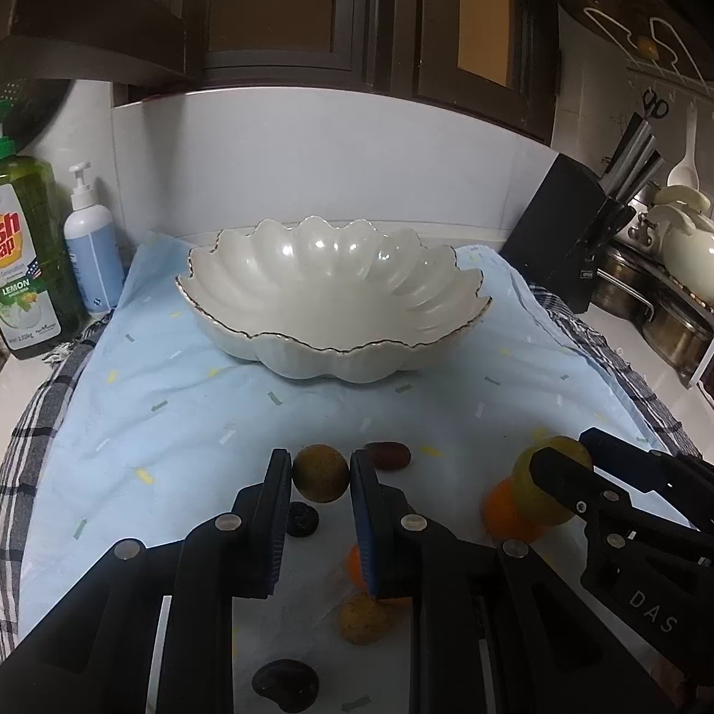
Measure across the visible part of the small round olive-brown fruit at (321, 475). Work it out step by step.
Physical size: about 2.2 cm
Opposite edges: (321, 444), (321, 502)
Apparent size = 502 - 444 = 58 px
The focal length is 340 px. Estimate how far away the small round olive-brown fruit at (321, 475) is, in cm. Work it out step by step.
Depth = focal length * physical size / apparent size = 340 * 2.2 / 58 = 12.9 cm
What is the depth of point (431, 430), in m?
0.237
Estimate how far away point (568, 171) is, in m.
0.314
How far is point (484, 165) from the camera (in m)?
0.420
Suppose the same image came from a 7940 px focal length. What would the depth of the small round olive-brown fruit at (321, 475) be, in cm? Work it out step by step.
Depth = focal length * physical size / apparent size = 7940 * 2.2 / 58 = 301.2 cm
